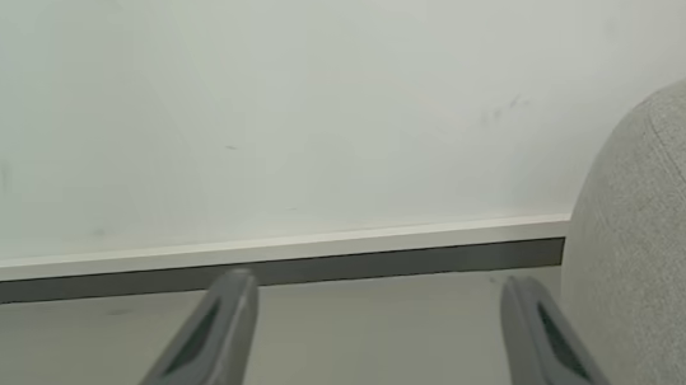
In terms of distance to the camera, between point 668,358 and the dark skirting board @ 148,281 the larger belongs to the dark skirting board @ 148,281.
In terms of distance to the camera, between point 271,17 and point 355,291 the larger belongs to point 355,291.
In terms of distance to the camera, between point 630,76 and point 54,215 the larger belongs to point 54,215.
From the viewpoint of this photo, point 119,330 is 77.3 centimetres away.
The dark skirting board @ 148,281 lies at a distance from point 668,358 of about 68.0 centimetres.
